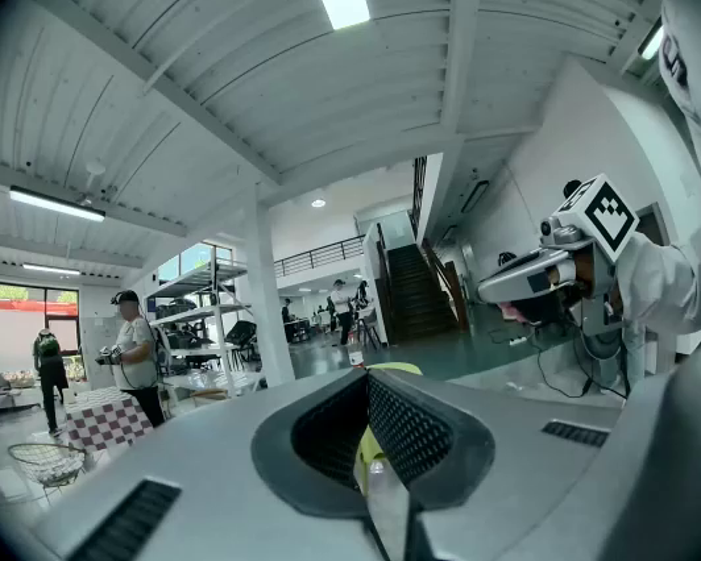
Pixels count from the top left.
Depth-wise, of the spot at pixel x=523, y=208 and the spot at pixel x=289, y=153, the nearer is the spot at pixel x=289, y=153.
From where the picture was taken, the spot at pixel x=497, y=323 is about two hundred seventy-nine centimetres away.
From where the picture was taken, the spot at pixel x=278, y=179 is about two hundred four centimetres away.
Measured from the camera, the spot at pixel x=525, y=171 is one hundred eighty-eight centimetres away.
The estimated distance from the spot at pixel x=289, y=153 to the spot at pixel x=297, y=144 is fifteen centimetres.
